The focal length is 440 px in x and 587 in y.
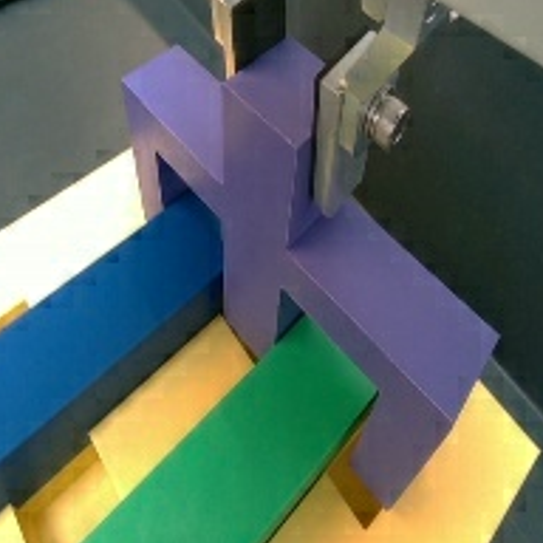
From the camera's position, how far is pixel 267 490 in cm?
15.8

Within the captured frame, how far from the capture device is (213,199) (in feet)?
0.541

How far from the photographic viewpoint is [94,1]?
0.397 m

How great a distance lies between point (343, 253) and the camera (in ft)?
0.476

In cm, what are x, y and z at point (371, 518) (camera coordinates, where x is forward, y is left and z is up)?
(19.3, -4.3, -8.0)

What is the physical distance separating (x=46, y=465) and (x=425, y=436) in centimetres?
14.6

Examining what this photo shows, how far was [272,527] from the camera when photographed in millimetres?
158

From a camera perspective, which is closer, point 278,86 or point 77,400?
point 278,86

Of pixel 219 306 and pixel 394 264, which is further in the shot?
pixel 219 306

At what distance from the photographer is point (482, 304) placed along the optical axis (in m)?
0.277

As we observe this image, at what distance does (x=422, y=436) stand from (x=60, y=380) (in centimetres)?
13.1

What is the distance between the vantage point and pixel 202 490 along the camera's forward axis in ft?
0.512

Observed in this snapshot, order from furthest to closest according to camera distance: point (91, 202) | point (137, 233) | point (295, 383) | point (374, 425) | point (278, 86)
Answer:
point (91, 202), point (137, 233), point (295, 383), point (374, 425), point (278, 86)

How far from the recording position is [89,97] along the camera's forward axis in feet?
1.133

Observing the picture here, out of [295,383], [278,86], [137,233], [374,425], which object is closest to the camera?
[278,86]

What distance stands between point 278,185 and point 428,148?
0.585 ft

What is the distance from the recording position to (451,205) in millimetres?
275

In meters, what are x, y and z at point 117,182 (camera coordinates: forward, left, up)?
(0.243, 0.086, 0.037)

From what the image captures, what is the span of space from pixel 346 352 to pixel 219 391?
75 mm

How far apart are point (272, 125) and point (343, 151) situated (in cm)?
2.0

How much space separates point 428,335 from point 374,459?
0.051 m

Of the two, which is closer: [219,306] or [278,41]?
[278,41]

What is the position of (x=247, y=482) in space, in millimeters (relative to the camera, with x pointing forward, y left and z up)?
(159, 8, -56)
